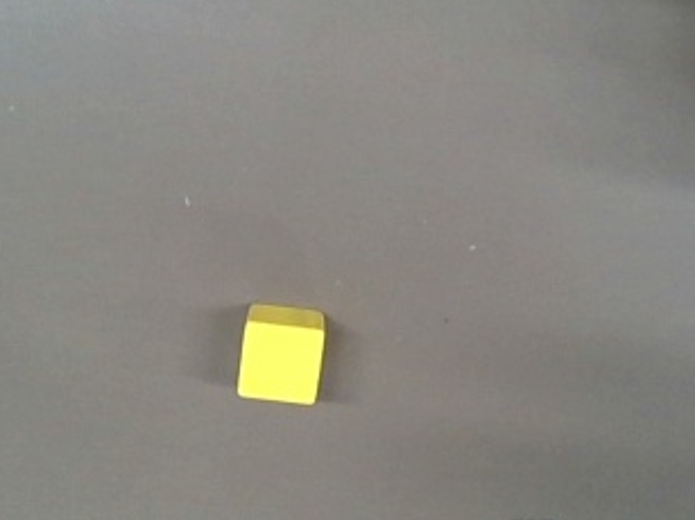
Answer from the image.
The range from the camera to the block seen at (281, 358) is 54.6 cm.
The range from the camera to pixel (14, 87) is 55.6 cm.
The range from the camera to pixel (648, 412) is 60.6 cm.
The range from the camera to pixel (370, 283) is 58.6 cm.
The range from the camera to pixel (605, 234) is 58.0 cm.
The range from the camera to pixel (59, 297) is 58.6 cm.
